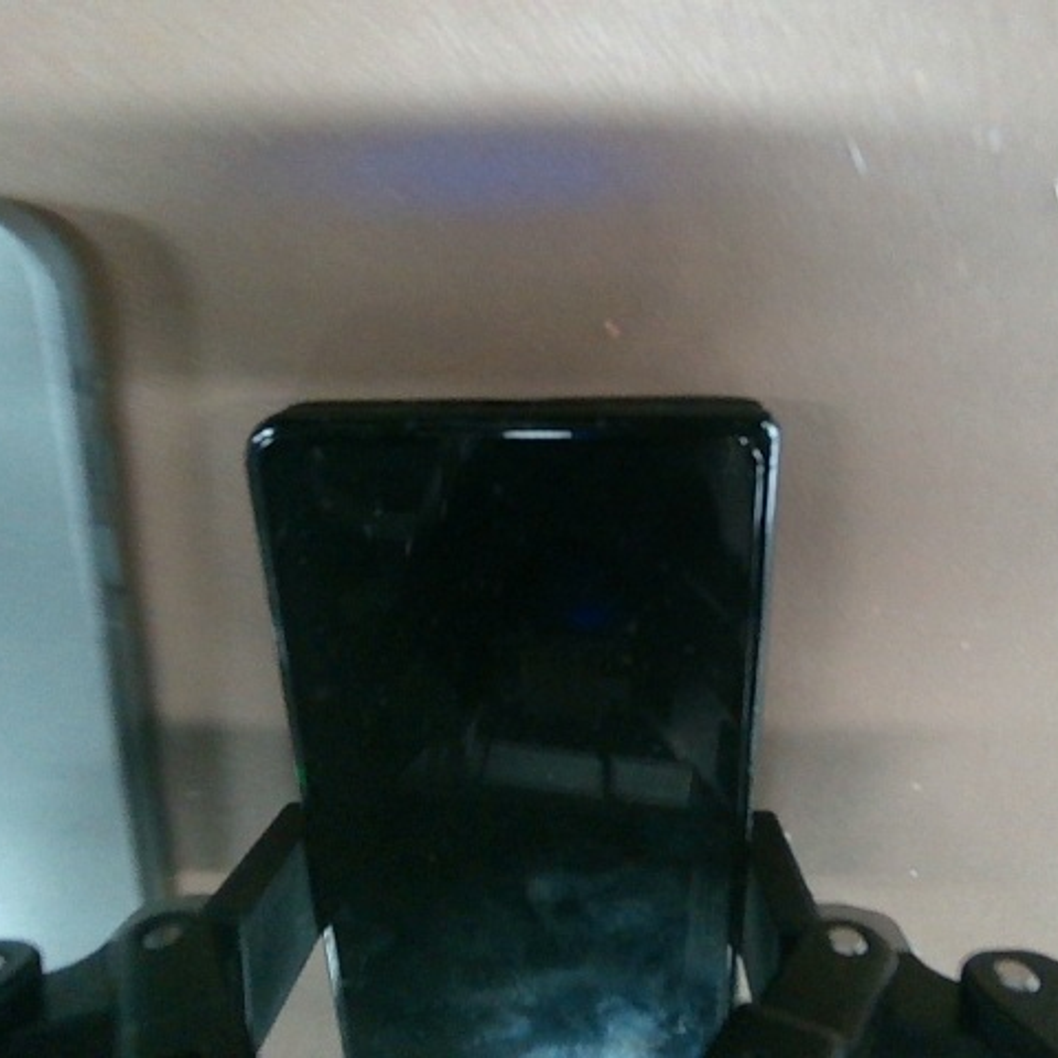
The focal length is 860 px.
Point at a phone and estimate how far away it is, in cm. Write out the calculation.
Location: (516, 589)
Edges: (292, 728), (752, 728)
Span in pixels = 752 - 292 = 460 px
Physical span ~ 7.0 cm
Depth = focal length * physical span / span in pixels = 860 * 7.0 / 460 = 13.1 cm
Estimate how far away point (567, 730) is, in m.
0.13
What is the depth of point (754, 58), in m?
0.10
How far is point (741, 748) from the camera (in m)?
0.13
